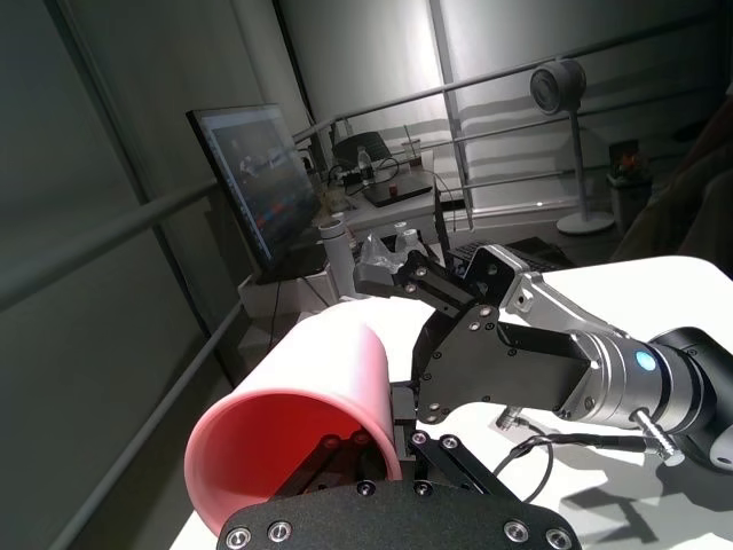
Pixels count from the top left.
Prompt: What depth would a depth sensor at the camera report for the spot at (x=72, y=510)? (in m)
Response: Around 0.849 meters.

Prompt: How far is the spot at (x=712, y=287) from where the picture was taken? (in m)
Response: Around 0.556 meters.

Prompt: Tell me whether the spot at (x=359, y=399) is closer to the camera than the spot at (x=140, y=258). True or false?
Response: True.

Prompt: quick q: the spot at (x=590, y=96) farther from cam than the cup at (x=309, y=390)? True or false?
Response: True.

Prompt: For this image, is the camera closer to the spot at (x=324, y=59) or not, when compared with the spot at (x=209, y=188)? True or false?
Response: False.

